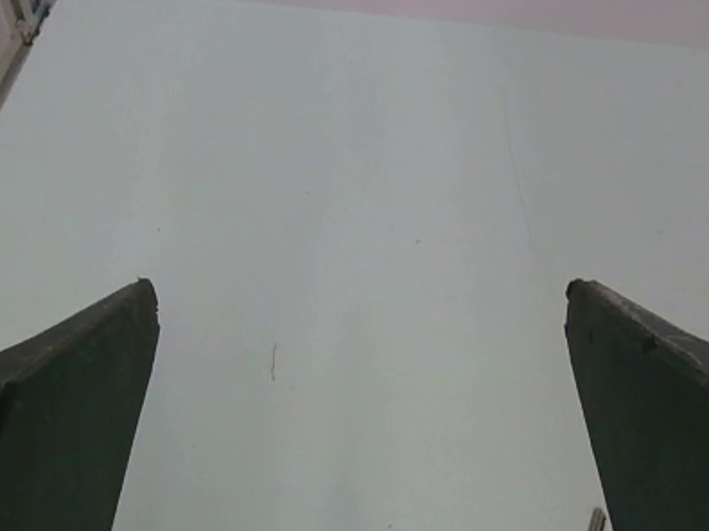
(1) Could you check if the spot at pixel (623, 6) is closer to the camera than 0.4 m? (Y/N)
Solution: N
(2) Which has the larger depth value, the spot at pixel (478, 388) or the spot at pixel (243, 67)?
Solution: the spot at pixel (243, 67)
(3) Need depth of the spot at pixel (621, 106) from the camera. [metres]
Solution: 0.635 m
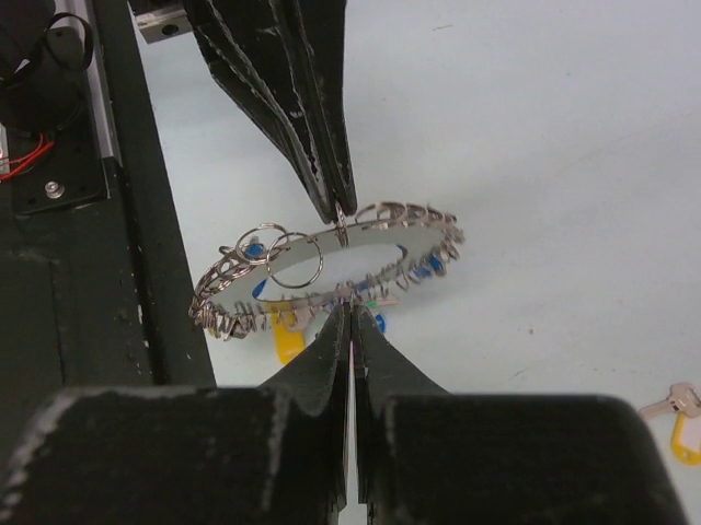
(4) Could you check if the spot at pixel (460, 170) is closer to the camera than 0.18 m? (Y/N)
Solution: N
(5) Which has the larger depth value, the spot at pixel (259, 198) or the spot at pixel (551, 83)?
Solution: the spot at pixel (551, 83)
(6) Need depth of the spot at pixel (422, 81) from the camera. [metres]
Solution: 0.438 m
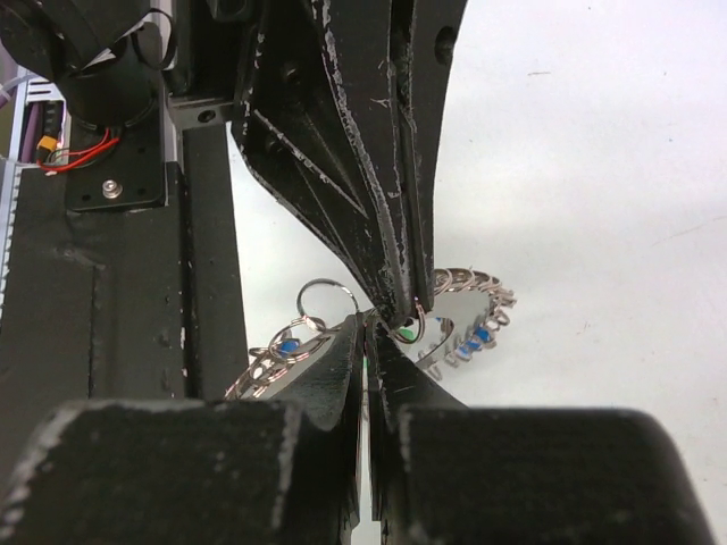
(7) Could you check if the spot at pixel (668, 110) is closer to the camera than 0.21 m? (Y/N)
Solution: N
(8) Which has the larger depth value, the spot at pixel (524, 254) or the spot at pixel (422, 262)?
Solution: the spot at pixel (524, 254)
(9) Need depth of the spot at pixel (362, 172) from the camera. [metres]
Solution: 0.121 m
